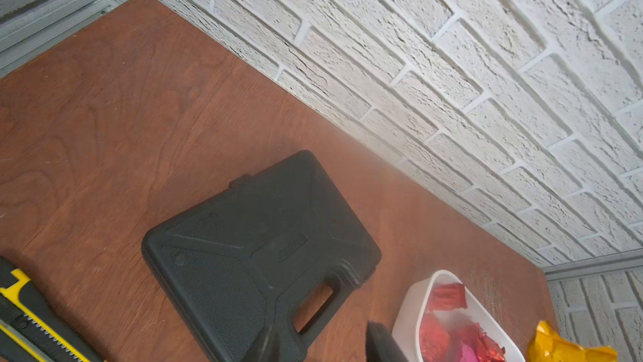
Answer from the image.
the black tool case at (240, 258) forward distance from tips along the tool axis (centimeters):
14.5
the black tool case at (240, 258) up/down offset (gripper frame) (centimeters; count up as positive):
-9.3
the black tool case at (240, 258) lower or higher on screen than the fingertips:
higher
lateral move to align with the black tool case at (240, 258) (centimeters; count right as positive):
-8.8
